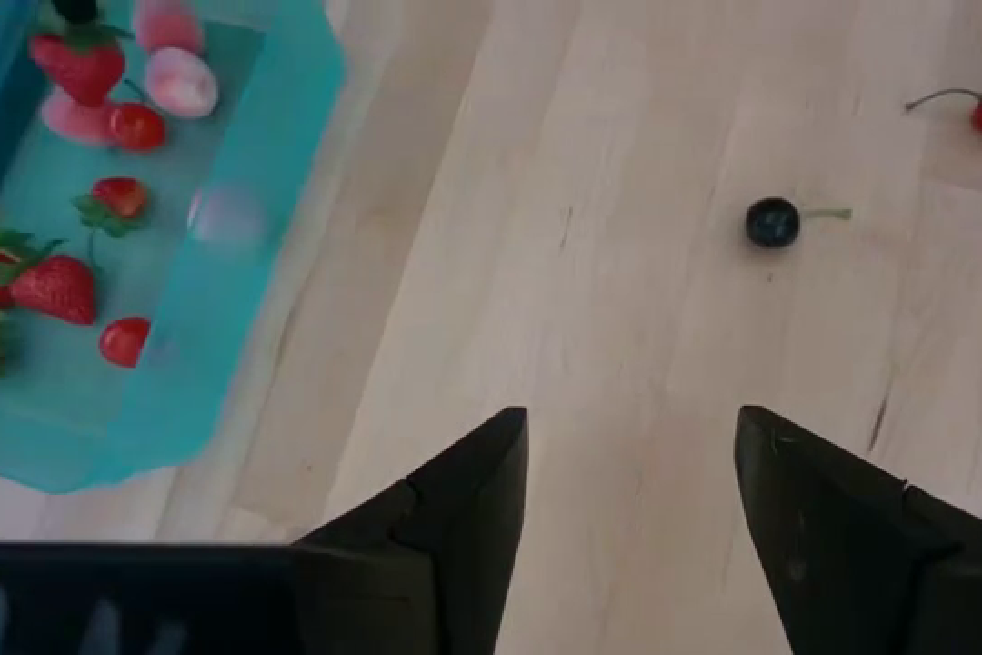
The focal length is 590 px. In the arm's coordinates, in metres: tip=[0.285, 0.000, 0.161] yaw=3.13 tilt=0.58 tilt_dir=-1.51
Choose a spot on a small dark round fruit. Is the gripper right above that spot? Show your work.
Small dark round fruit: at (773, 217)
Spot straight below the gripper: (603, 459)
Offset right in the image ≈ 0.081 m
Offset up in the image ≈ 0.110 m
Image right, in the arm's axes = (cos(yaw), sin(yaw)) = (cos(3.13), sin(3.13)) = (-1.000, 0.012)
Image up, in the arm's axes = (-sin(yaw), cos(yaw)) = (-0.012, -1.000)
Move = offset right × image right + offset up × image up = 0.081 × (-1.000, 0.012) + 0.110 × (-0.012, -1.000) = (-0.082, -0.109) m
Target = tip + move = (0.285, 0.000) + (-0.082, -0.109) = (0.203, -0.109) m
Distance to move = √((-0.082)² + (-0.109)²) = 0.136 m
Lined up (within 0.02 m)? 0.136 ≥ 0.02, so no
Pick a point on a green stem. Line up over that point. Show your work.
Green stem: at (911, 106)
Spot straight below the gripper: (603, 459)
Offset right in the image ≈ 0.159 m
Offset up in the image ≈ 0.174 m
Image right, in the arm's axes = (cos(yaw), sin(yaw)) = (cos(3.13), sin(3.13)) = (-1.000, 0.012)
Image up, in the arm's axes = (-sin(yaw), cos(yaw)) = (-0.012, -1.000)
Move = offset right × image right + offset up × image up = 0.159 × (-1.000, 0.012) + 0.174 × (-0.012, -1.000) = (-0.161, -0.172) m
Target = tip + move = (0.285, 0.000) + (-0.161, -0.172) = (0.124, -0.172) m
Distance to move = √((-0.161)² + (-0.172)²) = 0.236 m
Already lined up (within 0.02 m)? 0.236 ≥ 0.02, so no
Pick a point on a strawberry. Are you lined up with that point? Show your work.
Strawberry: at (51, 290)
Spot straight below the gripper: (603, 459)
Offset right in the image ≈ -0.270 m
Offset up in the image ≈ 0.081 m
Image right, in the arm's axes = (cos(yaw), sin(yaw)) = (cos(3.13), sin(3.13)) = (-1.000, 0.012)
Image up, in the arm's axes = (-sin(yaw), cos(yaw)) = (-0.012, -1.000)
Move = offset right × image right + offset up × image up = -0.270 × (-1.000, 0.012) + 0.081 × (-0.012, -1.000) = (0.269, -0.084) m
Target = tip + move = (0.285, 0.000) + (0.269, -0.084) = (0.554, -0.084) m
Distance to move = √(0.269² + (-0.084)²) = 0.282 m
Lined up (within 0.02 m)? 0.282 ≥ 0.02, so no
